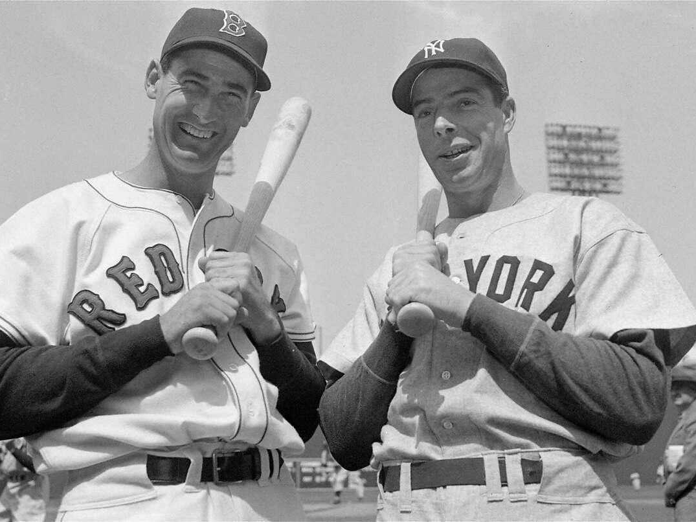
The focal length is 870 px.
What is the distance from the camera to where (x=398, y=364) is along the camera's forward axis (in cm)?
268

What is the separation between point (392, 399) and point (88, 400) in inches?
36.1

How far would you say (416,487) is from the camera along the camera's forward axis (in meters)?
2.51

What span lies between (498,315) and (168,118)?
1.34m

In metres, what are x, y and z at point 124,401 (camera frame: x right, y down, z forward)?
(-0.68, 0.43, 2.66)

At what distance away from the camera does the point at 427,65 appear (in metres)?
2.85

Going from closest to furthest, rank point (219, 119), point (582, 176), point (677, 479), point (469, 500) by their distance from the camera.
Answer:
point (469, 500) < point (219, 119) < point (677, 479) < point (582, 176)

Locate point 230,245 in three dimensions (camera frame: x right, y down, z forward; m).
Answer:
(-0.42, -0.05, 3.11)

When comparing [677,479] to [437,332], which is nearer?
[437,332]

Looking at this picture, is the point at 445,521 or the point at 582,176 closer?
the point at 445,521

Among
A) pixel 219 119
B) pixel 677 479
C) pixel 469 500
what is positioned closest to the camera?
pixel 469 500

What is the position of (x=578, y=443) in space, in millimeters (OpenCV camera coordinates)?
(646, 512, 2435)

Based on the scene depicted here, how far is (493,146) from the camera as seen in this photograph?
284 centimetres

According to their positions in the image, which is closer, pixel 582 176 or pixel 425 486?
pixel 425 486

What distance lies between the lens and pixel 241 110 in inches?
122

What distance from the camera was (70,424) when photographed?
2.64 meters

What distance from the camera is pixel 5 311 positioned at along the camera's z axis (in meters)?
2.66

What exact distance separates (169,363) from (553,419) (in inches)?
46.8

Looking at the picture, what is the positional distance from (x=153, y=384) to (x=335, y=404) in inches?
22.8

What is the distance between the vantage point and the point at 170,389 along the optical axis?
8.82ft

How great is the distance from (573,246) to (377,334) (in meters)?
0.73

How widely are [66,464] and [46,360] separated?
32 cm

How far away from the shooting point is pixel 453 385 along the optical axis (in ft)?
8.41
